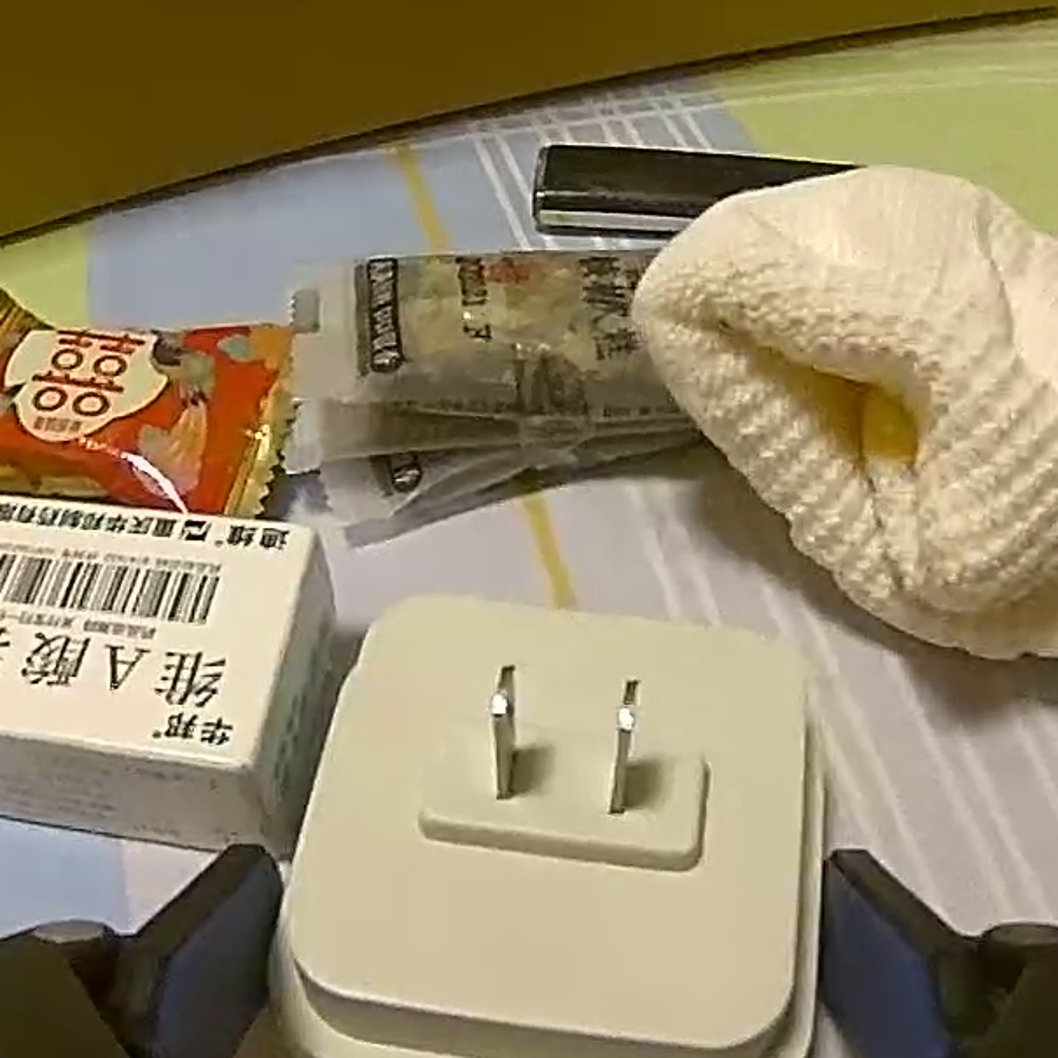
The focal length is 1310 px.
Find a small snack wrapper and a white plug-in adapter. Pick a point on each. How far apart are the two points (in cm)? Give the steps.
Small snack wrapper: pixel (174, 422), depth ≈ 20.3 cm
White plug-in adapter: pixel (553, 887), depth ≈ 13.5 cm
Difference in the image plane ≈ 8.3 cm
Depth difference = 20.3 - 13.5 = 6.8 cm
Total distance = √(difference in the image plane² + depth difference²) = √(8.3² + 6.8²) = 10.7 cm
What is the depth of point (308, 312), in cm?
21.0
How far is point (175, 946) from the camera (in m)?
0.113
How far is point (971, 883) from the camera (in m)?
0.173
